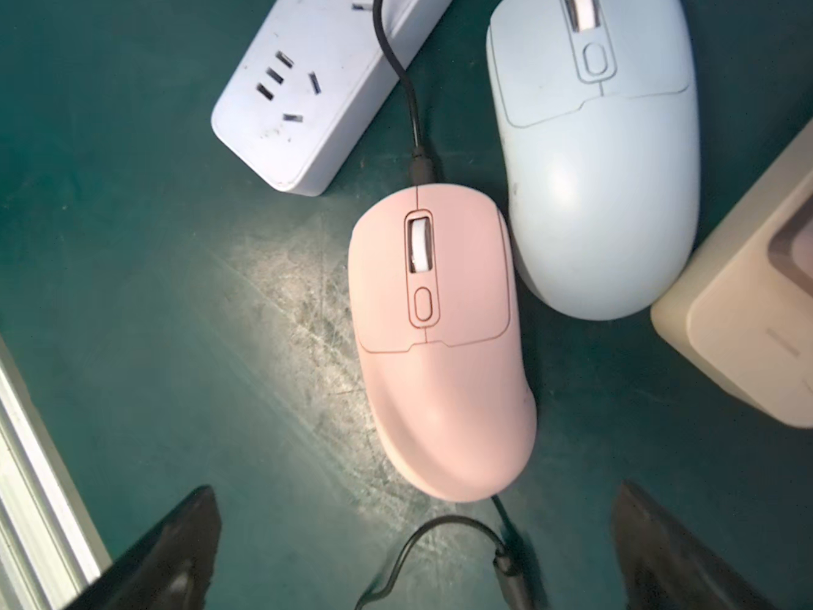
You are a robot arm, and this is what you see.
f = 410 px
**Question:** Horizontally, is the gripper to the left or right of the blue mouse at (596,158) in the frame?
**Answer:** left

**Question:** Relative to the pink mouse at (437,345), is the blue mouse at (596,158) on the left or the right in the image?
**Answer:** right

**Question:** Which way does the blue mouse at (596,158) have to go in the picture to reach the pink mouse at (437,345)? Up or down?
**Answer:** down

